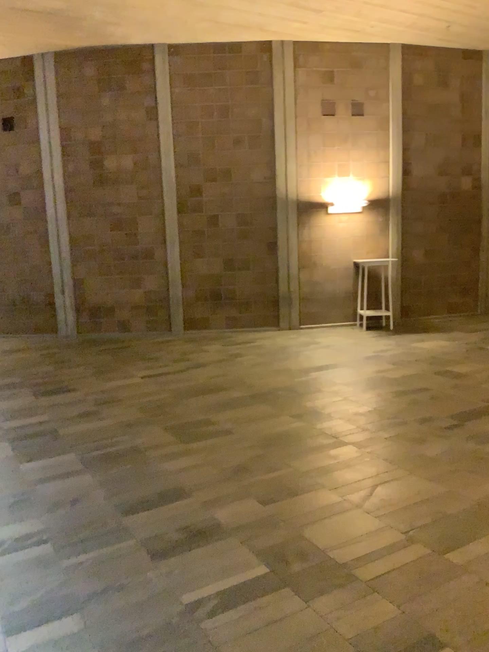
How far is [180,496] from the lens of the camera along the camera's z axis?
3.35m

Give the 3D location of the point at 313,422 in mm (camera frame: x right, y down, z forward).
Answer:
(592, 881, 4613)

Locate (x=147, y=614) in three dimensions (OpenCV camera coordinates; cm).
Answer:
(-41, 125, 231)

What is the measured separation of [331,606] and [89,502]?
167 centimetres

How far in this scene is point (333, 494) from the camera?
3.31 metres

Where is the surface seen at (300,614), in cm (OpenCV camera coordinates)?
(24, 124, 228)

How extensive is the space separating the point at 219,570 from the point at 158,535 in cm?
48

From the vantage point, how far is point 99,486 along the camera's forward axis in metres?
3.54

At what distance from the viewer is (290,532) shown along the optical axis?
114 inches

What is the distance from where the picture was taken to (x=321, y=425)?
14.9ft

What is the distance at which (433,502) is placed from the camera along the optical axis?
3.19m

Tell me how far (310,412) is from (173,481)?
66.9 inches

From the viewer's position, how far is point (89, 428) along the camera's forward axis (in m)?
4.66

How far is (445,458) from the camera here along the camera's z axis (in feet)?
12.4

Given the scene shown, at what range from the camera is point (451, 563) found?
2584mm
